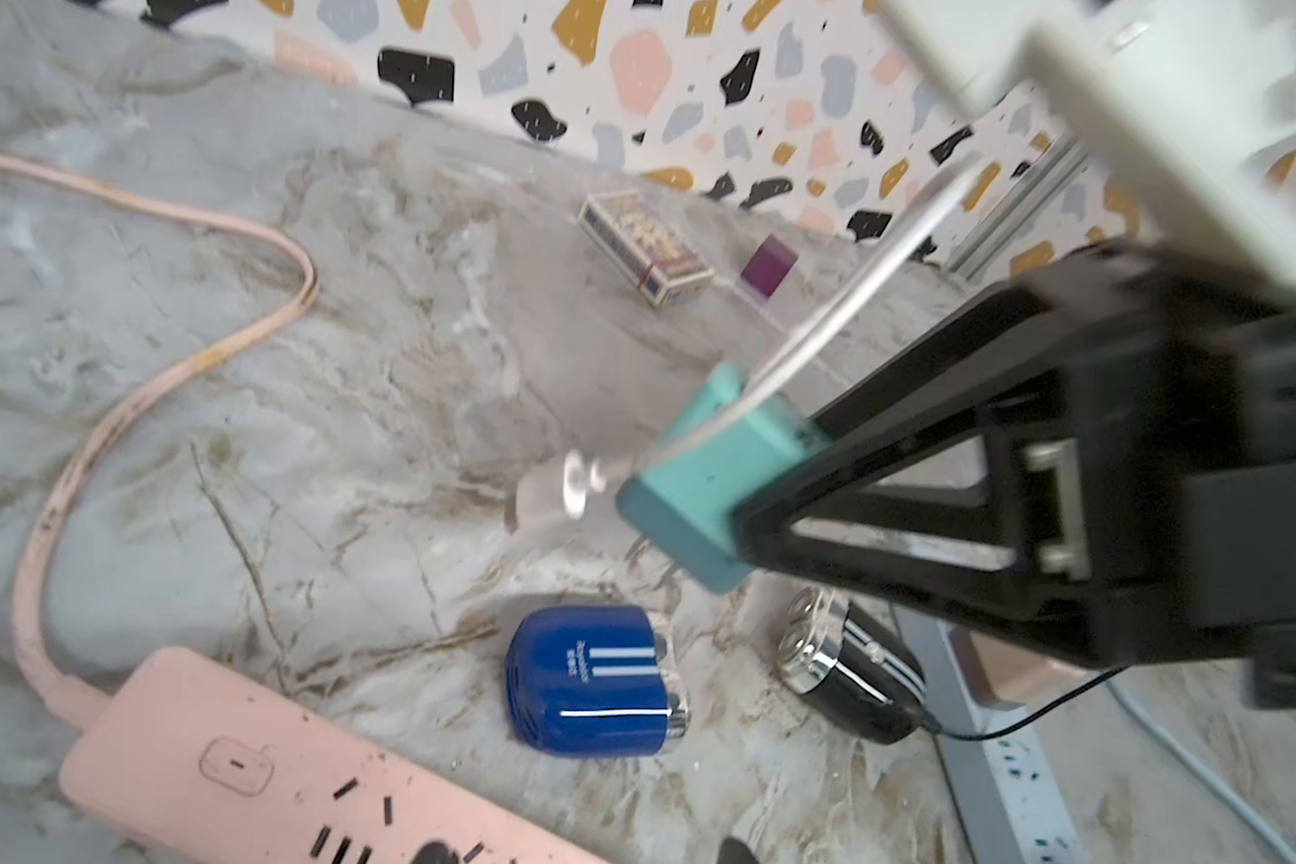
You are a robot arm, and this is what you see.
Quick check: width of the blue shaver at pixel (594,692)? Looks like 6.5 centimeters.
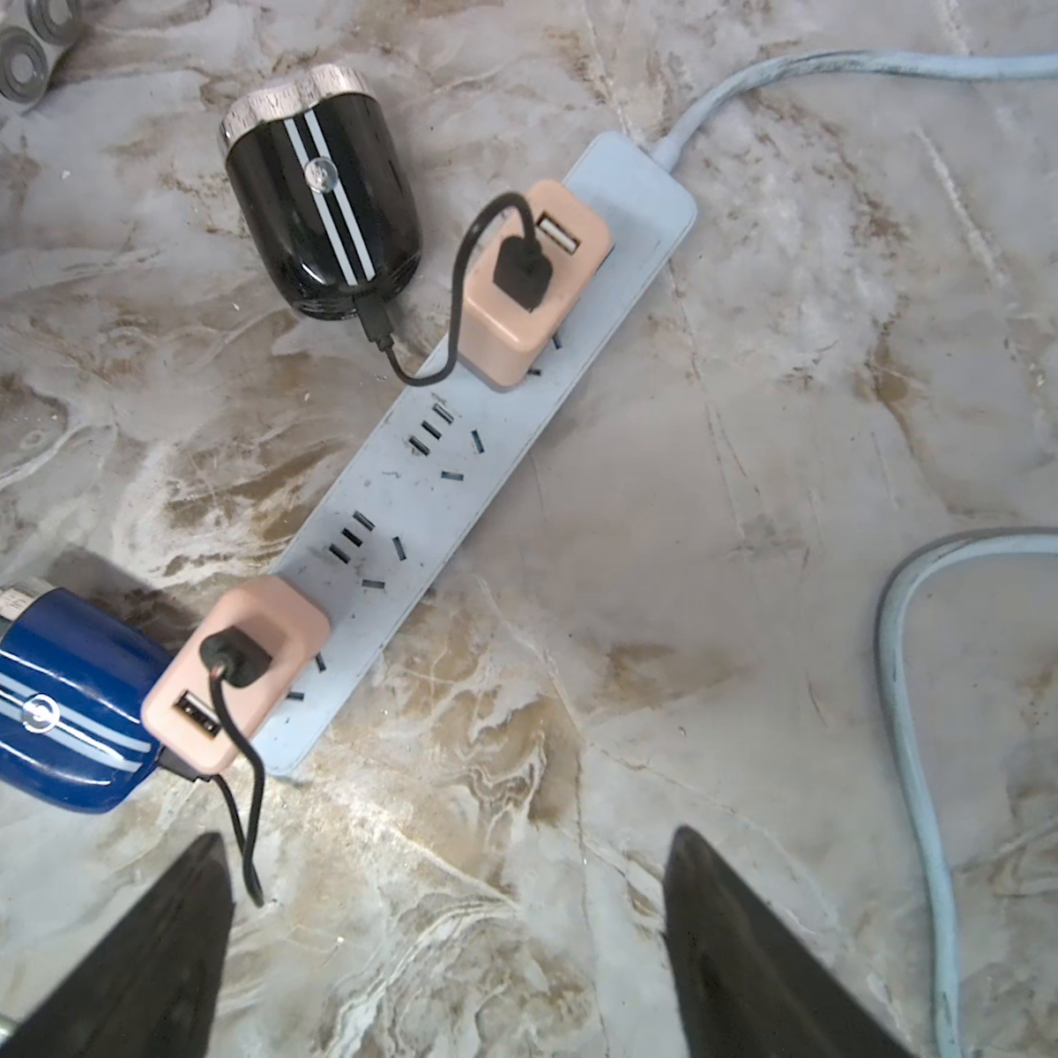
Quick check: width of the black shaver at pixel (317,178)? Looks like 5.4 centimeters.
